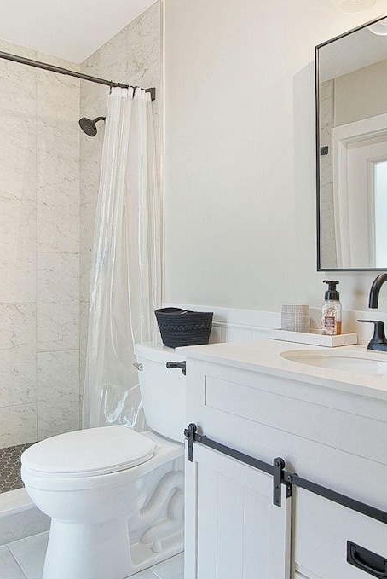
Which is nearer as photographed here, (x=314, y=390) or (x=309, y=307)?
(x=314, y=390)

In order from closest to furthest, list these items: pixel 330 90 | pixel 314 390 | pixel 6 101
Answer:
1. pixel 314 390
2. pixel 330 90
3. pixel 6 101

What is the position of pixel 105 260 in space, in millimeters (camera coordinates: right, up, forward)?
(-421, 140, 2351)

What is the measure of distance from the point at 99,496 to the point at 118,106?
1.70m

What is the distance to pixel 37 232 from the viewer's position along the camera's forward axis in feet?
9.50

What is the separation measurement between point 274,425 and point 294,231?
809 mm

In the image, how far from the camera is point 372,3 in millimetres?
1419

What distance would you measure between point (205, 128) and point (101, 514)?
1.54m

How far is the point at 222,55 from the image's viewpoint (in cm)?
202

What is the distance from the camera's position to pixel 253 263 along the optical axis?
6.26 ft

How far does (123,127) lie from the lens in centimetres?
233

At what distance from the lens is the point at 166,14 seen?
7.63 feet

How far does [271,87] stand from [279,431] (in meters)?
1.26

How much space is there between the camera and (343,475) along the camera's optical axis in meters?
0.99

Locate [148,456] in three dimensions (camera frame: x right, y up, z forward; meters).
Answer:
(-0.16, -0.58, 1.75)

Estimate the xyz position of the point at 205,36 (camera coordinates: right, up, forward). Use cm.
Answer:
(5, 110, 211)

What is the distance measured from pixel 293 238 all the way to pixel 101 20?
1665mm

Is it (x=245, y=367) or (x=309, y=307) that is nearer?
(x=245, y=367)

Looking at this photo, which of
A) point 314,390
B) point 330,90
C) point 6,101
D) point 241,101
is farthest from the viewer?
point 6,101

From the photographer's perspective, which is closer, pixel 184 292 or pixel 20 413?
pixel 184 292

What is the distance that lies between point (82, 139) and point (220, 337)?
170cm

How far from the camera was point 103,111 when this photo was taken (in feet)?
9.30

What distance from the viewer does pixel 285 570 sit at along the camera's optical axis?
1.09 metres
